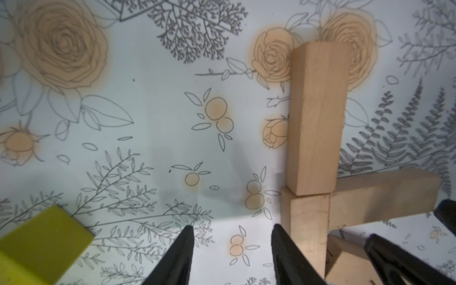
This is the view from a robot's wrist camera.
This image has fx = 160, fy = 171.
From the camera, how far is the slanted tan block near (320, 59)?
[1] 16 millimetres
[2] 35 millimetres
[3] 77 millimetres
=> 3
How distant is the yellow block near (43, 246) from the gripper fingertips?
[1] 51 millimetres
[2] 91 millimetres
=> 2
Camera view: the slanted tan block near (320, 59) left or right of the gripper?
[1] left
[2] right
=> 2
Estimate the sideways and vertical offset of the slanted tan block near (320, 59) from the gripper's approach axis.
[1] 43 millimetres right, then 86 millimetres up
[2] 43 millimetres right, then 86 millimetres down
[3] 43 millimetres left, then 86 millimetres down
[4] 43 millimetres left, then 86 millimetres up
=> 1
